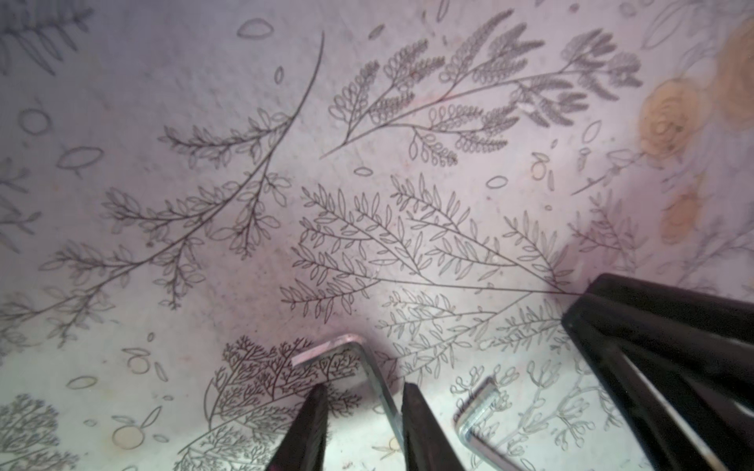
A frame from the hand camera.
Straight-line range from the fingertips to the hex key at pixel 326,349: two centimetres.
